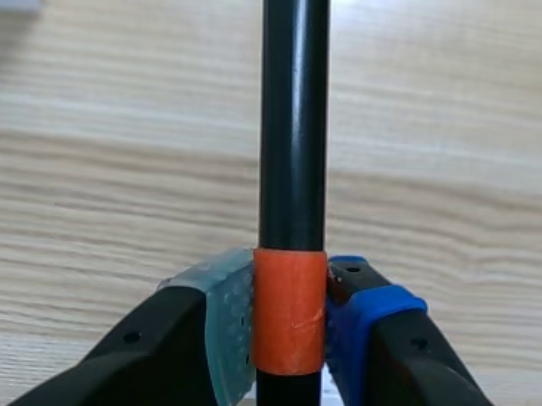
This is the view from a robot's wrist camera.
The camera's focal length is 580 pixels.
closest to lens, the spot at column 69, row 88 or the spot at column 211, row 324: spot at column 211, row 324
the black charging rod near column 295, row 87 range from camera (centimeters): 10.6
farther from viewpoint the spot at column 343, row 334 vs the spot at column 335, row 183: spot at column 335, row 183
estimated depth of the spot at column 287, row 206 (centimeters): 10.3
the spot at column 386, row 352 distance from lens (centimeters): 8.6
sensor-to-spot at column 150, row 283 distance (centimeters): 25.0
